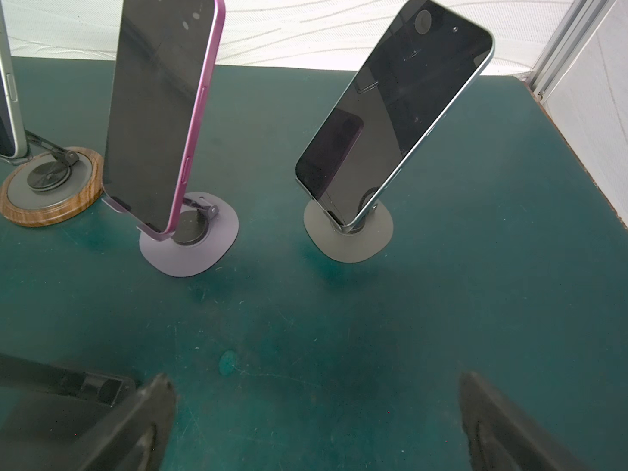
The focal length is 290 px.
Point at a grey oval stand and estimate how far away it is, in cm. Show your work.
Position in the image: (350, 248)
Endpoints: (306, 231), (392, 233)
Size in the image = sqrt((392 - 306)^2 + (233 - 231)^2) = 86 px
Actual size ≈ 8.1 cm
Distance from the camera = focal length * actual size / size in the image = 290 * 8.1 / 86 = 27.3 cm
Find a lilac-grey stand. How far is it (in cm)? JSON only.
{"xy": [203, 237], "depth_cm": 26.5}
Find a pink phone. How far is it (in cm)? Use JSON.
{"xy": [172, 7], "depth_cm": 16.0}
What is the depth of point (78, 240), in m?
0.260
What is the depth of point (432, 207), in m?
0.298
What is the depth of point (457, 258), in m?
0.266
